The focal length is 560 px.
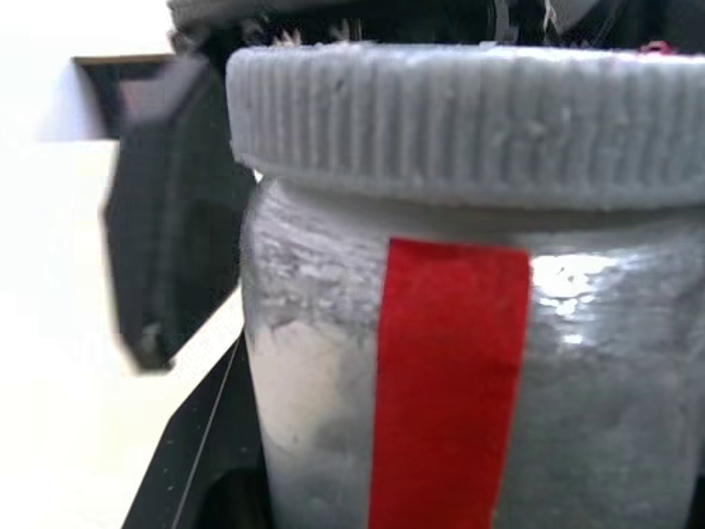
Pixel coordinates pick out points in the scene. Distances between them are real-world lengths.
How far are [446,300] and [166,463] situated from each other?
3.5cm

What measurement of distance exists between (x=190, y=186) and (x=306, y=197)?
0.025 metres

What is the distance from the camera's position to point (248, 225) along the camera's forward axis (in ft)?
0.210

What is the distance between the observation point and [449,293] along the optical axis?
2.24 inches

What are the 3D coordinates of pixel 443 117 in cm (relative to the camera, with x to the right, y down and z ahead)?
(0.9, -1.4, 5.2)

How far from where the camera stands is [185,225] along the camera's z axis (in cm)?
7.6

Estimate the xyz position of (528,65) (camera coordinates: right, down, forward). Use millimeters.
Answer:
(16, -18, 50)

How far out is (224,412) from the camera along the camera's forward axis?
2.60 inches

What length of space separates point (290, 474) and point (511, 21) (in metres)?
0.088

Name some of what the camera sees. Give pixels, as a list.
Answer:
- jar (473, 422)

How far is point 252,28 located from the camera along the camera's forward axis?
0.335 feet

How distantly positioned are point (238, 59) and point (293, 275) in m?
0.024

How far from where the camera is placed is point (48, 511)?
259 mm

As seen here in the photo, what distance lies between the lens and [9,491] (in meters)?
0.272

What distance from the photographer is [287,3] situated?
9.6 cm
